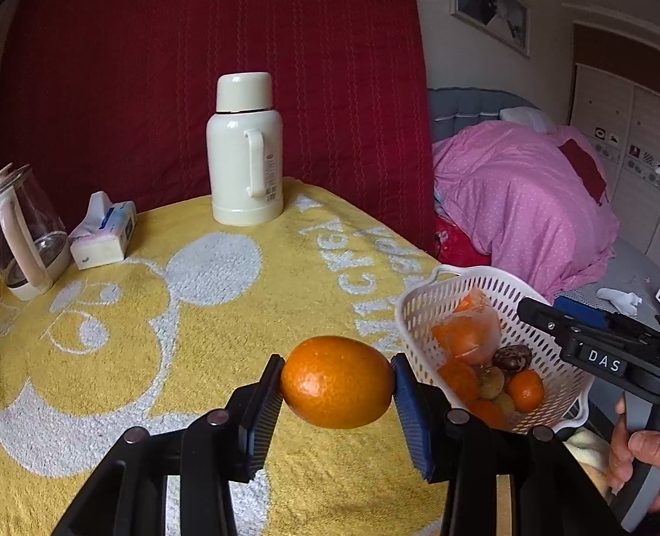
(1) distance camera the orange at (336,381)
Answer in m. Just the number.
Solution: 0.096
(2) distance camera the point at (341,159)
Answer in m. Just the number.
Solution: 1.025
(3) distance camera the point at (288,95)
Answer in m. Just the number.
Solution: 0.877
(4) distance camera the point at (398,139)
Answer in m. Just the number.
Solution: 1.095
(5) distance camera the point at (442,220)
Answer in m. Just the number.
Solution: 1.339
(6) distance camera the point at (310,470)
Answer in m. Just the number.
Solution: 0.175
